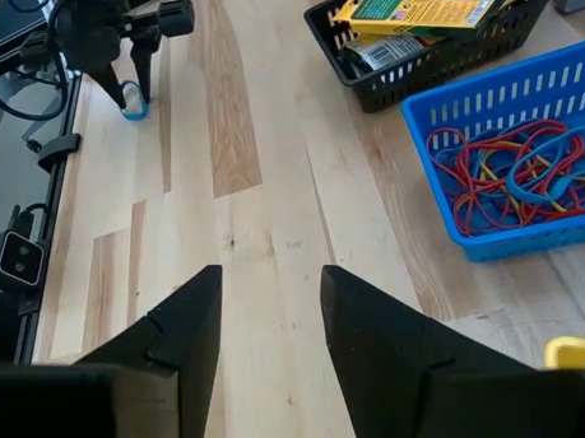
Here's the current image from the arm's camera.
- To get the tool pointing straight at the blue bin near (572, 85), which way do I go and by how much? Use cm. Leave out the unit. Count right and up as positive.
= (20.6, 3.9)
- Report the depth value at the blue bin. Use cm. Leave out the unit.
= 26.1
